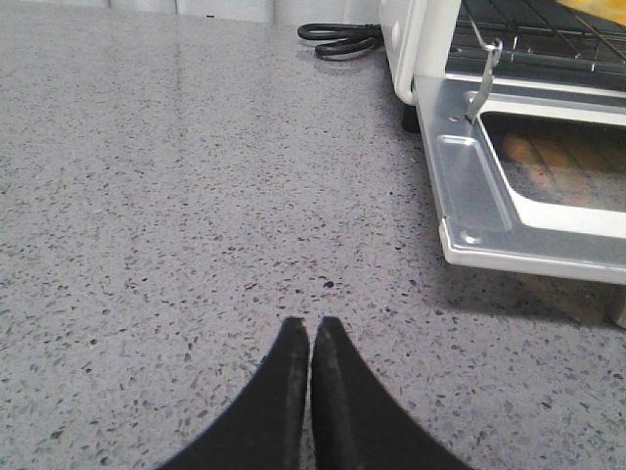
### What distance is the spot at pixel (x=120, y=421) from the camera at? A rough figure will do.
6 in.

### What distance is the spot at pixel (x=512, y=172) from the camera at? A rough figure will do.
11 in.

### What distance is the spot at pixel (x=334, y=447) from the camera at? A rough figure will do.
3 in.

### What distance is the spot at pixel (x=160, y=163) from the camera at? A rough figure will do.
11 in.

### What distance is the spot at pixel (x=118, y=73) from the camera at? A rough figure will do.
15 in.

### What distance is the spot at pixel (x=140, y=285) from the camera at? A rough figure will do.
8 in.

